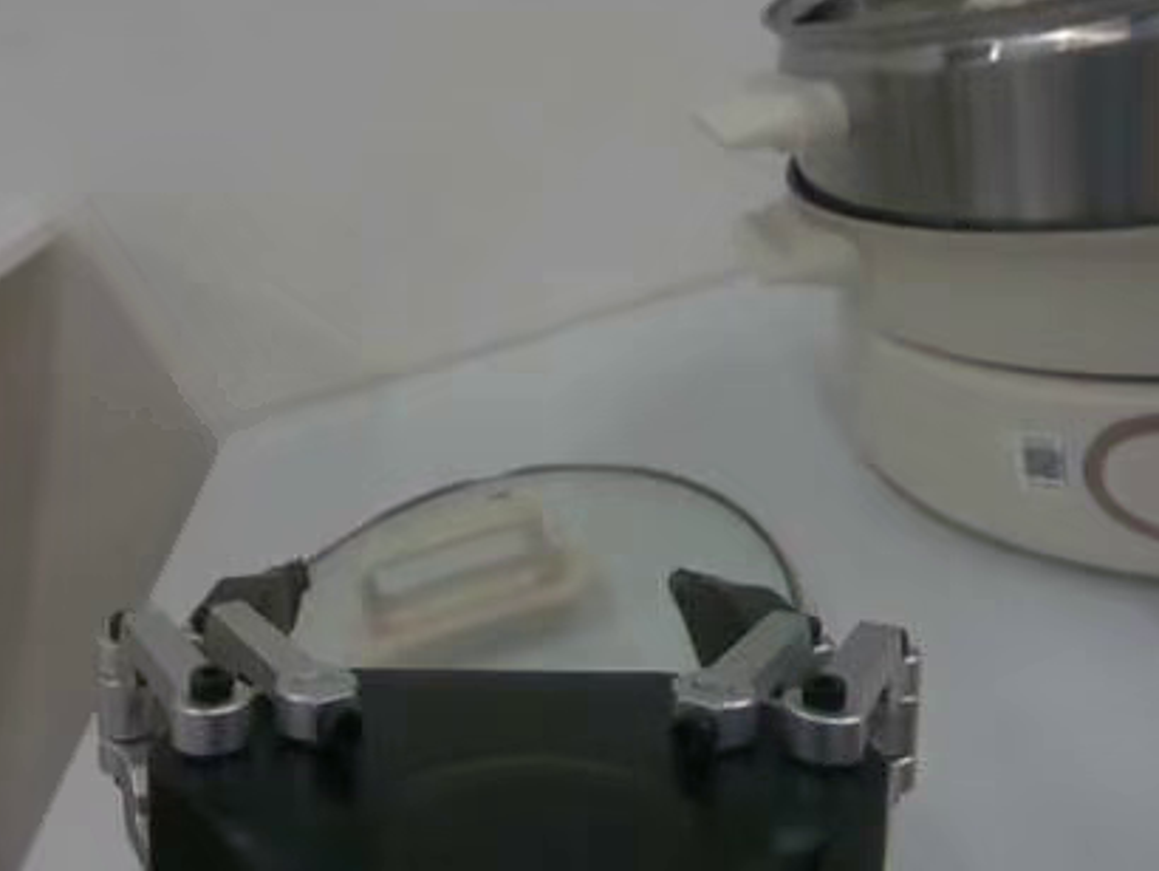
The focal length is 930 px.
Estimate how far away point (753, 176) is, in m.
0.677
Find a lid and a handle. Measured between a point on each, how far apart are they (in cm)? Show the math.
Lid: pixel (504, 575), depth ≈ 39.9 cm
Handle: pixel (787, 114), depth ≈ 35.5 cm
Gap across the image ≈ 21.4 cm
Depth gap = 39.9 - 35.5 = 4.4 cm
Total distance = √(gap across the image² + depth gap²) = √(21.4² + 4.4²) = 21.8 cm
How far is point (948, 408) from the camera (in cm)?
36.0
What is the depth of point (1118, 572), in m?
0.348
